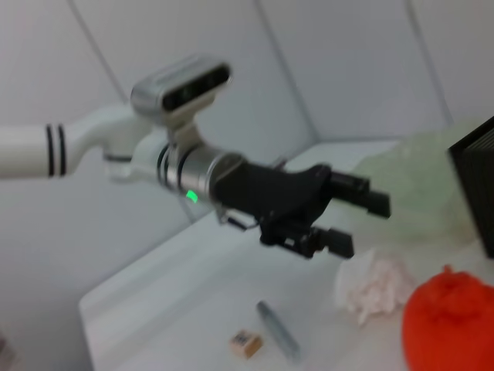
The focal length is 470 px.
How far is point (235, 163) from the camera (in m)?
0.413
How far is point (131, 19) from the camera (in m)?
0.890
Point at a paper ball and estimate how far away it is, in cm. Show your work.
Location: (374, 286)
Edges: (339, 307), (403, 263)
Size in pixels = √((403 − 339)² + (307 − 263)²) = 78 px
Real size ≈ 7.2 cm
Depth = focal length × real size / size in pixels = 470 × 7.2 / 78 = 43.4 cm
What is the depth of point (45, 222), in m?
0.848
